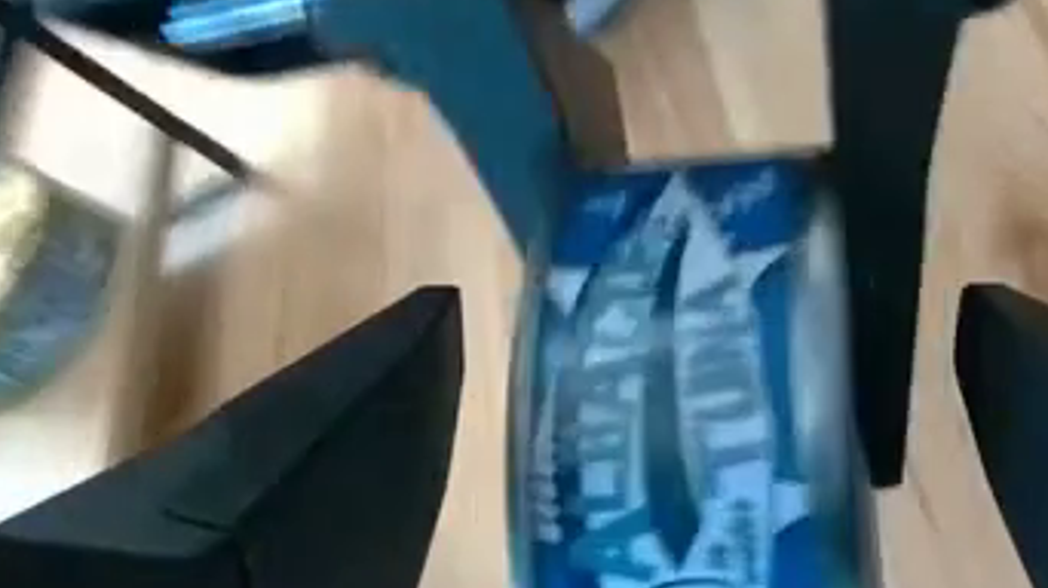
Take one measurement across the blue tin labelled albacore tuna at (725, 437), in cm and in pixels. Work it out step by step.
Real span ≈ 3.6 cm
Edge pixels: (510, 457), (852, 426)
Span in pixels = sqrt((852 - 510)^2 + (457 - 426)^2) = 343 px
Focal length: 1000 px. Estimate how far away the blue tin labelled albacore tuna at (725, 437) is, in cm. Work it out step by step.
Distance = focal length * real span / span in pixels = 1000 * 3.6 / 343 = 10.5 cm
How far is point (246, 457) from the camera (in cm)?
6.6
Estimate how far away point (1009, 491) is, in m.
0.095
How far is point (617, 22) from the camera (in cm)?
35.1
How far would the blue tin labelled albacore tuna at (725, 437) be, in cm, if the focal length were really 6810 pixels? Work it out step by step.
Distance = focal length * real span / span in pixels = 6810 * 3.6 / 343 = 71.5 cm
